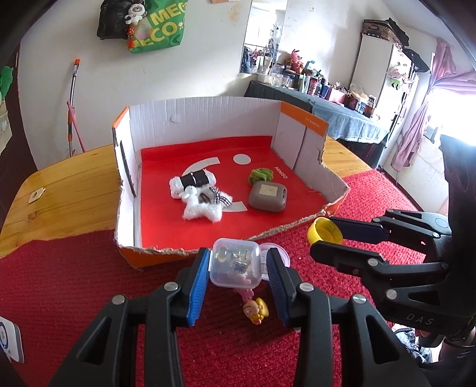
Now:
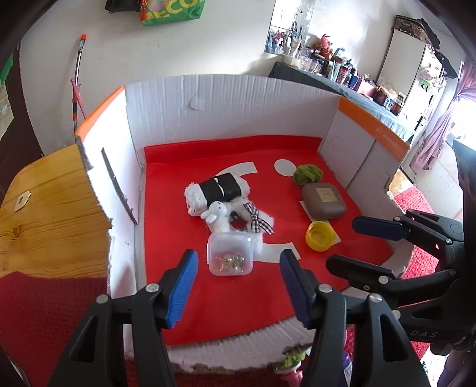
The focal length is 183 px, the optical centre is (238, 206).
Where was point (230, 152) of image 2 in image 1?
[200, 152]
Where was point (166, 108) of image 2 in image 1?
[155, 122]
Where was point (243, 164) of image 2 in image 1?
[210, 159]
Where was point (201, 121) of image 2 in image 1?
[179, 130]
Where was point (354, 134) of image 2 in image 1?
[292, 127]
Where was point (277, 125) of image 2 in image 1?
[234, 129]
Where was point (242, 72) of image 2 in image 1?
[220, 92]
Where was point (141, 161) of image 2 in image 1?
[138, 159]
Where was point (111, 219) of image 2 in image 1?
[122, 180]
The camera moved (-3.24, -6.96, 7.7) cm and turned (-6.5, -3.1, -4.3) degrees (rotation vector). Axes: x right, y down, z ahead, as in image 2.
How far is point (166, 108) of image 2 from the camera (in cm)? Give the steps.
Same point in image 1: (155, 122)
Lens distortion: too large to triangulate
Depth ≈ 16.4 cm
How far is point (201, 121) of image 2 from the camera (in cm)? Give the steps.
Same point in image 1: (179, 130)
Lens distortion: too large to triangulate
Depth ≈ 19.2 cm
